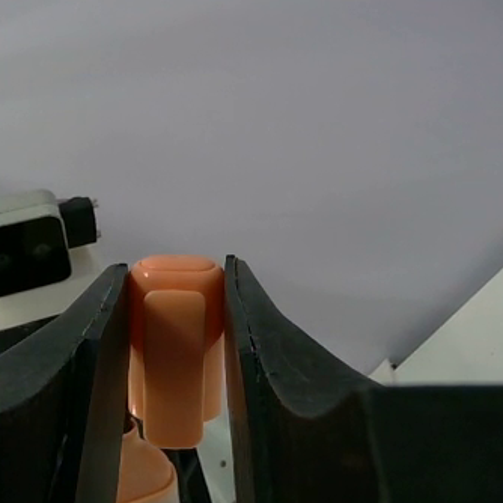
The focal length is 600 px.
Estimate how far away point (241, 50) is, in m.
0.661
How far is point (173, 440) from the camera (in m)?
0.141
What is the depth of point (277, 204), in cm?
73.3
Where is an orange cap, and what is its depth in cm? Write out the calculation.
Location: (175, 288)
Edges: (174, 448), (177, 256)
Apparent size = √((177 - 174)² + (448 - 256)²) = 192 px
Actual size ≈ 4.6 cm
Distance = focal length × actual size / apparent size = 600 × 4.6 / 192 = 14.4 cm
